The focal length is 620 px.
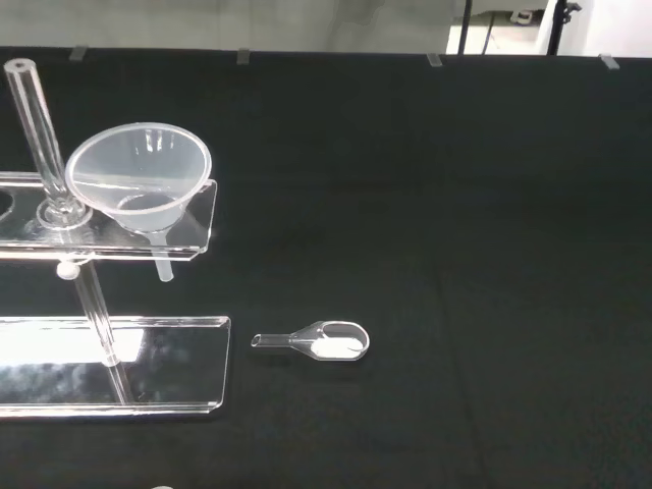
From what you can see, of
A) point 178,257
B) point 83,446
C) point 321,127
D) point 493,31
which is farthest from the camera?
point 493,31

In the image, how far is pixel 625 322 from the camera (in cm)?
61.1

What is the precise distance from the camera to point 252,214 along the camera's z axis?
2.270 feet

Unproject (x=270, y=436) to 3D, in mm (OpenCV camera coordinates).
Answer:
(-47, 154, 502)

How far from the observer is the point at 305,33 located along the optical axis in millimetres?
1102

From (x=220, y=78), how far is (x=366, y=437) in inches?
23.07

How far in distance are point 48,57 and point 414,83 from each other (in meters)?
0.532

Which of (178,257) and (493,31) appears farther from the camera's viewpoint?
(493,31)

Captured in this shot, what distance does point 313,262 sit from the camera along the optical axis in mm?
644

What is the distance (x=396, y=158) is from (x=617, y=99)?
376mm

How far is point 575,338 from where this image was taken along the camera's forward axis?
0.593 meters

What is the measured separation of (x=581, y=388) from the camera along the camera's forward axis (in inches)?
21.76

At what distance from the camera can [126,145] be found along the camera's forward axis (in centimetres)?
42.6

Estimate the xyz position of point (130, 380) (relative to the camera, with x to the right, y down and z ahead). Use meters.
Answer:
(-0.168, 0.115, 0.531)

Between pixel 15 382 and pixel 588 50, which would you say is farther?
pixel 588 50

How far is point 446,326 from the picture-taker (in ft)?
1.948

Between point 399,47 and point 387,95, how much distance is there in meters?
0.279
